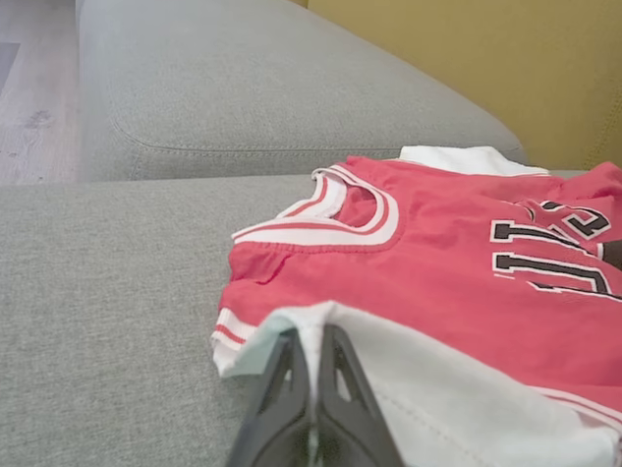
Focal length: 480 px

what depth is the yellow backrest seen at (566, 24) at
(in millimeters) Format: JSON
{"value_mm": 676}

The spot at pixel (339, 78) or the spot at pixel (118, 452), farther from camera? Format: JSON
{"value": "spot at pixel (339, 78)"}

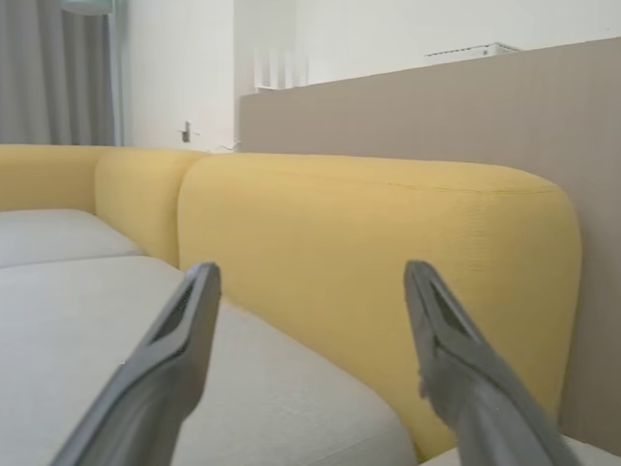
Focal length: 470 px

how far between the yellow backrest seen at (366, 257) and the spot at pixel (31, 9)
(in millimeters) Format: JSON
{"value_mm": 3167}

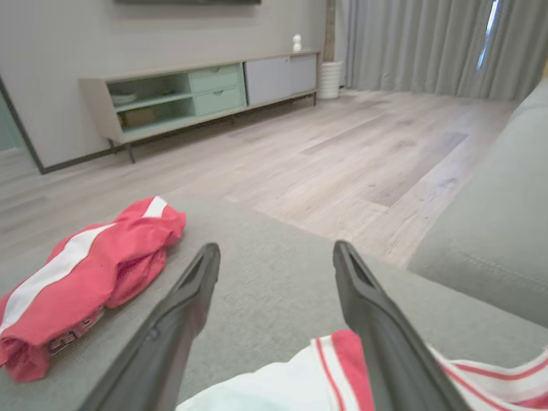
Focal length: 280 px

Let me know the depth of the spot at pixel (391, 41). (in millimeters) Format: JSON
{"value_mm": 3184}

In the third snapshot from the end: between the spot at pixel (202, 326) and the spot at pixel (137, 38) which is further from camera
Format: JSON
{"value": "spot at pixel (137, 38)"}

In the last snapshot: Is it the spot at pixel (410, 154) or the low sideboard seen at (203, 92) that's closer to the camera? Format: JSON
{"value": "spot at pixel (410, 154)"}

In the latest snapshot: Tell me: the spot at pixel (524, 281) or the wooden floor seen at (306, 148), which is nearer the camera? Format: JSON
{"value": "spot at pixel (524, 281)"}

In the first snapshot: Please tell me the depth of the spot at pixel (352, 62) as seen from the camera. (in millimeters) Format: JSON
{"value_mm": 781}

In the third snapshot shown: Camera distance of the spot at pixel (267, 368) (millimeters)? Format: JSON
{"value_mm": 210}

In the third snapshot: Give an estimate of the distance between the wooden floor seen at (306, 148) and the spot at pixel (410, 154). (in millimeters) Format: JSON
{"value_mm": 601}

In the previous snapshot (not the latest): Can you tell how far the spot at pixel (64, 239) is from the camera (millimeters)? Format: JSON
{"value_mm": 1611}

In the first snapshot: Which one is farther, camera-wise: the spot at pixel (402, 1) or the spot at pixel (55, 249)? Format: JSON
{"value": "spot at pixel (402, 1)"}

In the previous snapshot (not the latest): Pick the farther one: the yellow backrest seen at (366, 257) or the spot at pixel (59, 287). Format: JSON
{"value": "spot at pixel (59, 287)"}

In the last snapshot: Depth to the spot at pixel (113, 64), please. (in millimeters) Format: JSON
{"value_mm": 1890}

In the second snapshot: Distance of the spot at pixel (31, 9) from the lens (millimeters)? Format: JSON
{"value_mm": 2903}

